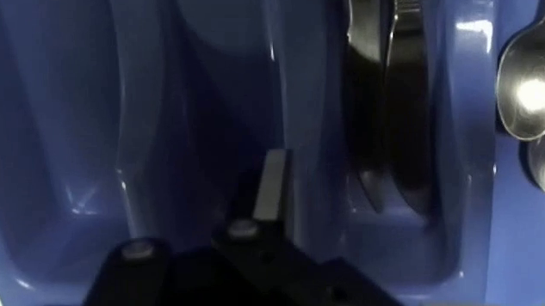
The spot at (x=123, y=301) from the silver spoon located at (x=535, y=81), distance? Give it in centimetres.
19.2 cm
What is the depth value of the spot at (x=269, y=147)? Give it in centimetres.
The depth is 27.5 cm.
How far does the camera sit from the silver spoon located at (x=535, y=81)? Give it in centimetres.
I'd say 23.0 cm.
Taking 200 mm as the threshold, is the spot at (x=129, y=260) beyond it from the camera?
No
